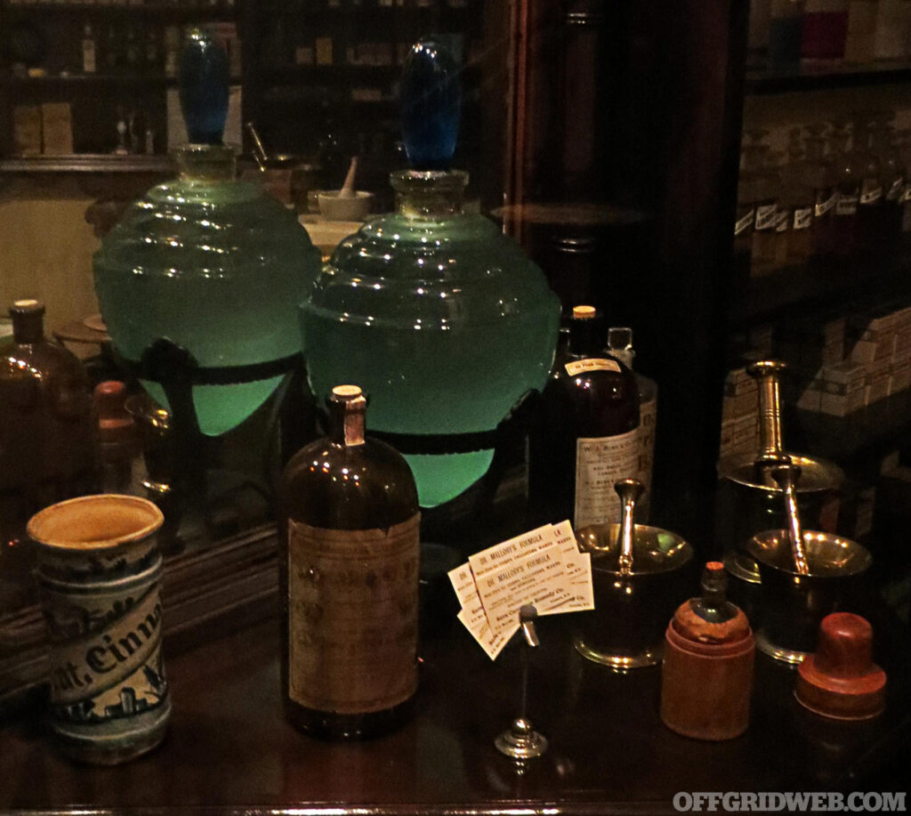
more remote of the point at [525, 151] and the amber glass bottle at pixel [348, 579] ... the point at [525, 151]
viewer distance to the blue glass stopper at pixel [430, 106] ... 1.52 meters
distance from camera to the point at [536, 464] ... 1.68 meters
point-to-point distance the amber glass bottle at pixel [348, 579]–the blue glass stopper at pixel [430, 106] ... 0.41 meters
d(the point at [525, 151], the point at [197, 294]) ... 0.46 meters
